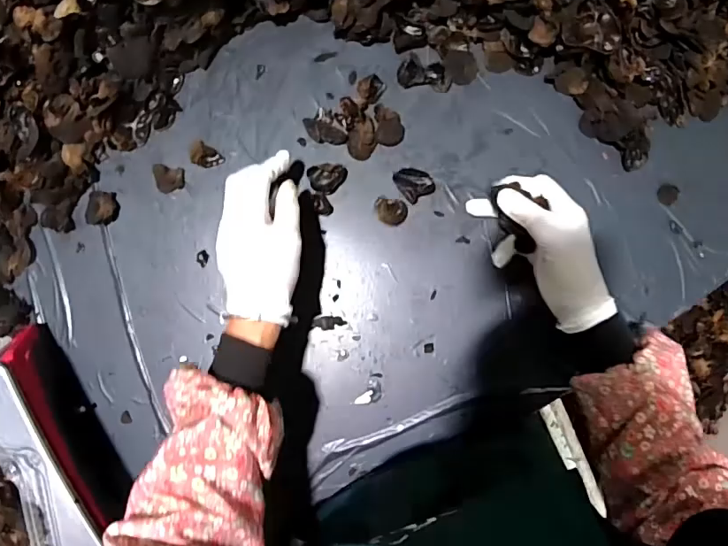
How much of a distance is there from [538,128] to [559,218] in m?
0.122

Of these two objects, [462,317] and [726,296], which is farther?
[726,296]

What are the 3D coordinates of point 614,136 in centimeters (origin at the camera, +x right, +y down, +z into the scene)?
(24.2, -13.2, 47.2)

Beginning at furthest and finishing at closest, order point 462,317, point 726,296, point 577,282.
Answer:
point 726,296 → point 462,317 → point 577,282

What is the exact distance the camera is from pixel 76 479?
41.5 cm

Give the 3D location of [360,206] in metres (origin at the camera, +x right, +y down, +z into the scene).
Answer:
(-0.003, -0.062, 0.500)

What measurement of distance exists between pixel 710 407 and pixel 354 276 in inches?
29.19

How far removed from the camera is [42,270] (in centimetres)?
51.1

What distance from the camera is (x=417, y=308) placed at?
0.498m

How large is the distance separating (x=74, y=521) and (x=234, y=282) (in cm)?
27.2

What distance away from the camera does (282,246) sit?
1.343 ft

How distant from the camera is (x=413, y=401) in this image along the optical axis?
0.497m

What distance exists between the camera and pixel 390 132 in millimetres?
495

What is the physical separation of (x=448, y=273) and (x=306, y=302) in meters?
0.135

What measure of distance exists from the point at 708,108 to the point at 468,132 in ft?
0.904

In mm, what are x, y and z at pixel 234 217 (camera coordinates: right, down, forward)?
(-103, -44, 423)

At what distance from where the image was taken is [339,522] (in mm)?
412

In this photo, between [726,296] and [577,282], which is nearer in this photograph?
[577,282]

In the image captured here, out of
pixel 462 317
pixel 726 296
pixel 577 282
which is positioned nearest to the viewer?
pixel 577 282

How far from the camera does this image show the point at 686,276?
492 mm

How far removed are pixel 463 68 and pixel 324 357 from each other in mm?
307

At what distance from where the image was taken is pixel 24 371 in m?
0.434
